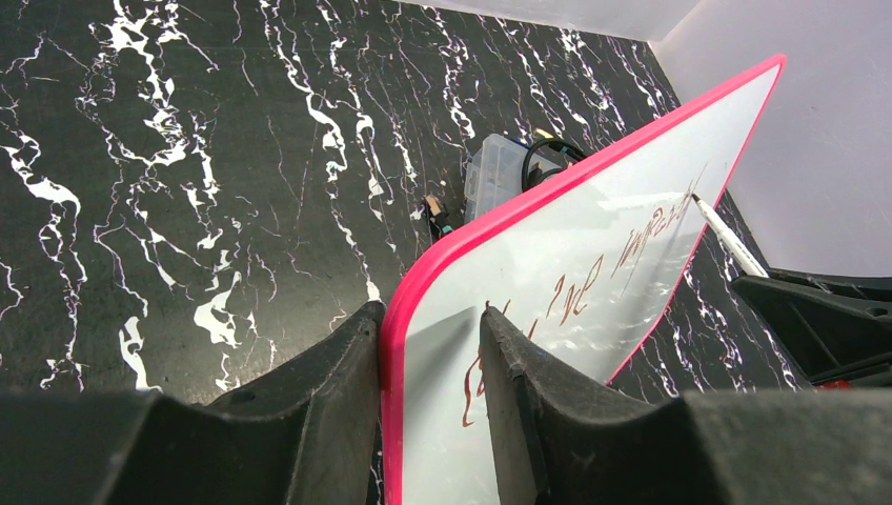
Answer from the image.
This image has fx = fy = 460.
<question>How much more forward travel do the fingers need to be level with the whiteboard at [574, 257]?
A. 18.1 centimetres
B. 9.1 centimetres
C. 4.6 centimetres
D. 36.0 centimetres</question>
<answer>C</answer>
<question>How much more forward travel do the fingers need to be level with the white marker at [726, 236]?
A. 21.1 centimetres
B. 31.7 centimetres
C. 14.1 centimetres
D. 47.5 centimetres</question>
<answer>C</answer>
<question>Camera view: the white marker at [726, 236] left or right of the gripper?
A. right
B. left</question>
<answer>A</answer>
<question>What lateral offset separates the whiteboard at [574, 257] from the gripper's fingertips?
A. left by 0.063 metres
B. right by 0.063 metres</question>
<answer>B</answer>
